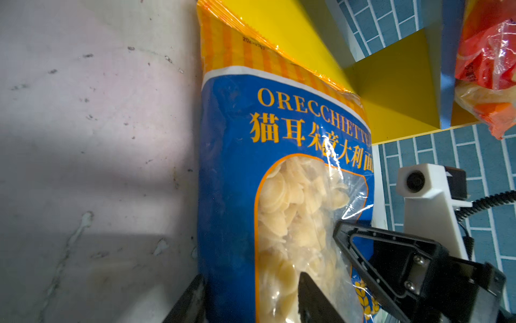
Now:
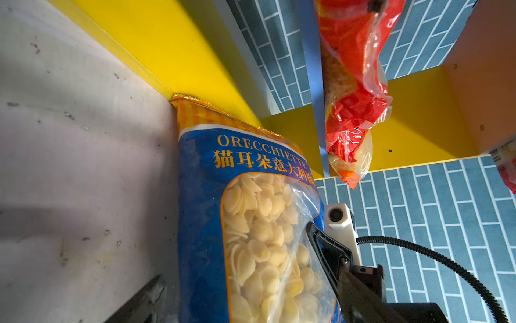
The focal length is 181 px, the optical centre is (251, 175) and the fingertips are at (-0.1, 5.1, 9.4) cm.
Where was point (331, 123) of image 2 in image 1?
[479, 15]
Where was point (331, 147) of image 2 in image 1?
[466, 69]
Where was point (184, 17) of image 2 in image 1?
out of view
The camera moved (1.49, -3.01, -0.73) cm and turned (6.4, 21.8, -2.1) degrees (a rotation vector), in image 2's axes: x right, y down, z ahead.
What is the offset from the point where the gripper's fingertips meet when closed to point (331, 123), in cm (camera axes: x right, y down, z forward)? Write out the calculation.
Same point in image 1: (479, 15)
Lens distortion: small, but non-square pixels can throw off triangulation
Depth by eye ≈ 19.7 cm
Right of the camera ≈ 8.8 cm
Down from the camera ≈ -5.3 cm
From the fingertips = (right, down, depth) - fingertips = (8.8, -5.3, 19.7) - (-0.1, 5.1, 9.4) = (8.9, -10.4, 10.3) cm
Between the fingers? no
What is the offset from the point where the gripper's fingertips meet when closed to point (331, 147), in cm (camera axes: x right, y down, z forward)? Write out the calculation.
Same point in image 1: (466, 69)
Lens distortion: small, but non-square pixels can throw off triangulation
Depth by eye ≈ 27.1 cm
Right of the camera ≈ 12.0 cm
Down from the camera ≈ -3.9 cm
From the fingertips = (right, down, depth) - fingertips = (12.0, -3.9, 27.1) - (-0.1, 5.1, 9.4) = (12.1, -9.0, 17.7) cm
Between the fingers? no
